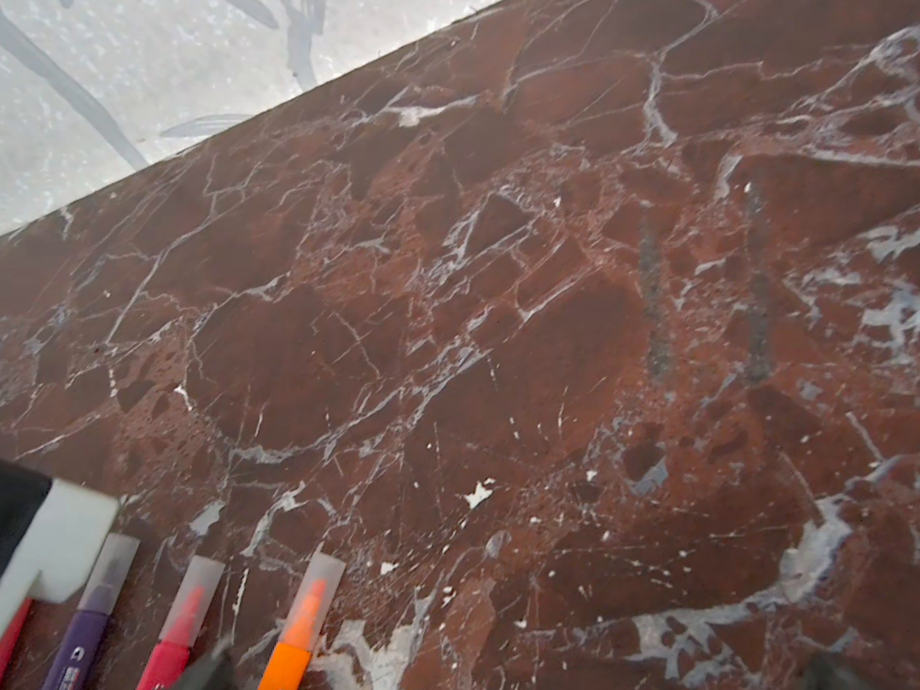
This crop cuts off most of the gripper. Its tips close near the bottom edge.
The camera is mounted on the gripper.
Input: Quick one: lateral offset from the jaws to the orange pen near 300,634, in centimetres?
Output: 9.2 centimetres left to line up with the orange pen near 300,634.
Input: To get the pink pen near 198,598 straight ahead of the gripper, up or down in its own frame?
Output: In gripper coordinates, the vertical direction toward the pink pen near 198,598 is down.
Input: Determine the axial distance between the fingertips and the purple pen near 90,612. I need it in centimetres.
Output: 13.9 centimetres.
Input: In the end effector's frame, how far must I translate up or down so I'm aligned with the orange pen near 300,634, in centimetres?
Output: For the arm to point straight at the orange pen near 300,634, its up/down shift in the gripper's frame is 12.3 centimetres down.
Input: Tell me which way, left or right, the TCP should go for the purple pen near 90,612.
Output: Looks like left.
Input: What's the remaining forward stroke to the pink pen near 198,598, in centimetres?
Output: About 13.1 centimetres along the axis.
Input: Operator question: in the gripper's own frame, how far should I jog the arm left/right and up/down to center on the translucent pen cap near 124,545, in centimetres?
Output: The sideways and vertical offset from the gripper's axis to the translucent pen cap near 124,545 is 20.9 centimetres left and 13.7 centimetres down.
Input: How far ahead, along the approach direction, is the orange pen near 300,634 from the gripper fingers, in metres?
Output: Approx. 0.106 metres.
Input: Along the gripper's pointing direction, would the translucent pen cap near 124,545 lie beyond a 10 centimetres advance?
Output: Yes.
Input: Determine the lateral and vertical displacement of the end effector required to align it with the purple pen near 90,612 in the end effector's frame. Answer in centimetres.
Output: The sideways and vertical offset from the gripper's axis to the purple pen near 90,612 is 21.4 centimetres left and 15.2 centimetres down.
